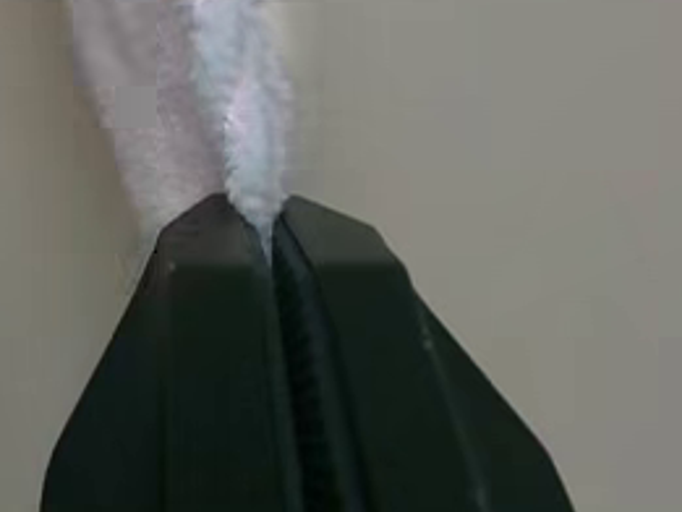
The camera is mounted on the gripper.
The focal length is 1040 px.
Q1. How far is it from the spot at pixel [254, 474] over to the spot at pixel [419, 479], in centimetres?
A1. 1cm

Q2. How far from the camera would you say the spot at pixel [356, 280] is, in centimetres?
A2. 8cm

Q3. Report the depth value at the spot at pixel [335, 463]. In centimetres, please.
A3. 7cm

